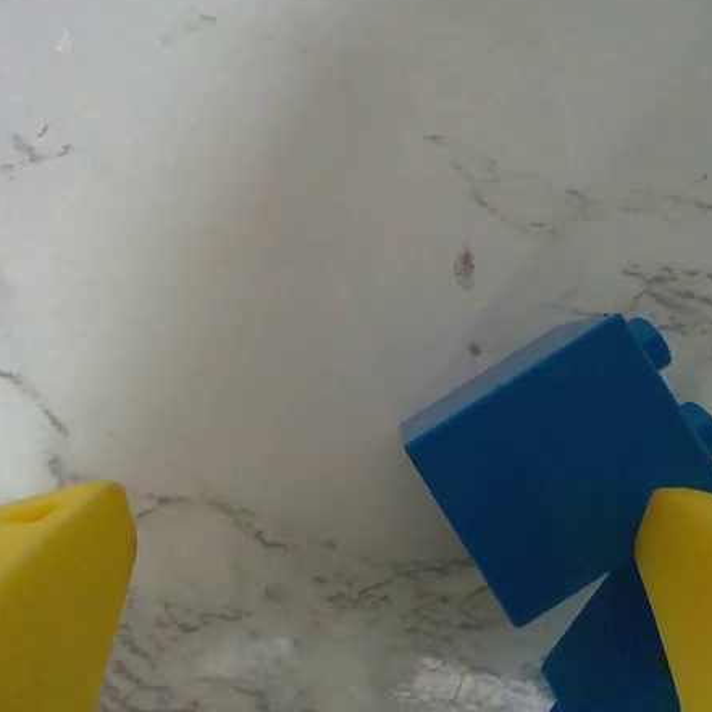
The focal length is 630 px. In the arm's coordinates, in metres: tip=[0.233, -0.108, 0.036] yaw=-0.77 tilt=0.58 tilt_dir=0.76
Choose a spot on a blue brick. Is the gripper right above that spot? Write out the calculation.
Blue brick: pixel (562, 480)
Spot straight below the gripper: (384, 482)
Offset right in the image ≈ 0.026 m
Offset up in the image ≈ 0.006 m
Image right, in the arm's axes = (cos(yaw), sin(yaw)) = (cos(-0.77), sin(-0.77)) = (0.718, -0.696)
Image up, in the arm's axes = (-sin(yaw), cos(yaw)) = (0.696, 0.718)
Move = offset right × image right + offset up × image up = 0.026 × (0.718, -0.696) + 0.006 × (0.696, 0.718) = (0.023, -0.014) m
Goal = tip + move = (0.233, -0.108) + (0.023, -0.014) = (0.256, -0.122) m
Distance to move = √(0.023² + (-0.014)²) = 0.027 m
Lined up (within 0.02 m)? 0.027 ≥ 0.02, so no
